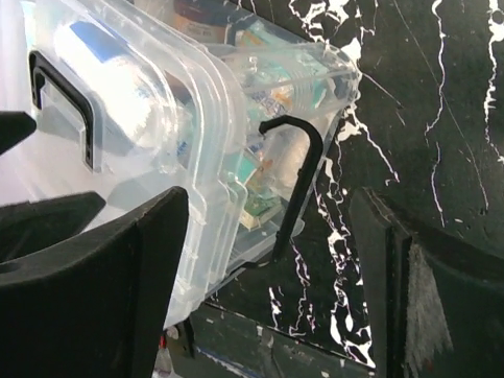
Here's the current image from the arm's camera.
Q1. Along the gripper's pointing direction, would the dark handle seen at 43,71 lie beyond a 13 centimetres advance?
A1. no

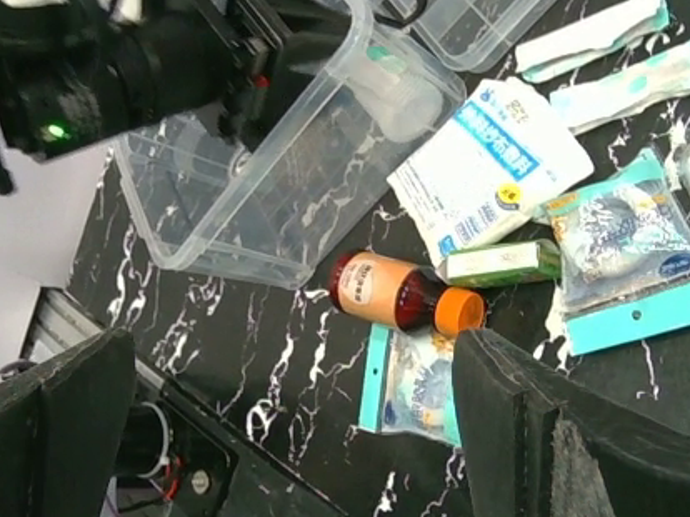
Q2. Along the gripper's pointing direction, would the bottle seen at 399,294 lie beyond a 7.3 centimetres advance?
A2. yes

